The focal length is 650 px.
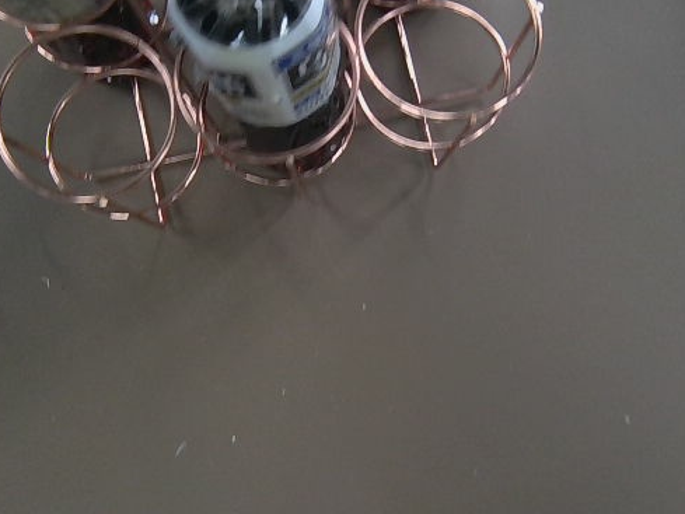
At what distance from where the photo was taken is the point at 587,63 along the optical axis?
430 millimetres

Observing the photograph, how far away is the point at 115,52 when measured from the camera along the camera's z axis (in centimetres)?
40.8

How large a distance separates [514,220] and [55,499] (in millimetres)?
328

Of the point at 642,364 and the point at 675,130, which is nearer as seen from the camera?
the point at 642,364

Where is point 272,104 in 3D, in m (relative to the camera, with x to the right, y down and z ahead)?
(-0.033, -0.073, 0.308)

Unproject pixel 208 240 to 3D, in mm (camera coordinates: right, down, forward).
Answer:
(-86, -11, 415)

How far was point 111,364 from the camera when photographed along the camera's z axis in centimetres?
39.7

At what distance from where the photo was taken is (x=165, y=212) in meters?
0.419

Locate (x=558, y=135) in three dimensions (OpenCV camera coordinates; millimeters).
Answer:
(138, -78, 422)

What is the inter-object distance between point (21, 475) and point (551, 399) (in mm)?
320

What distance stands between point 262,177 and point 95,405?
0.174m

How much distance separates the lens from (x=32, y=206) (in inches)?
16.64

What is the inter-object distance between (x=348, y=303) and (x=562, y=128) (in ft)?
0.585

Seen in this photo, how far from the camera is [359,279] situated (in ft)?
1.340

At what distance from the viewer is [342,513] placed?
0.383 meters

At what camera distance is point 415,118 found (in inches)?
16.70

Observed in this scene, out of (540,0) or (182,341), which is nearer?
(182,341)

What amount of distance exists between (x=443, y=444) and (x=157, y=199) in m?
0.235

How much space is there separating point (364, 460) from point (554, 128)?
0.240 metres

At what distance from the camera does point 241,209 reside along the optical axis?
1.369 feet
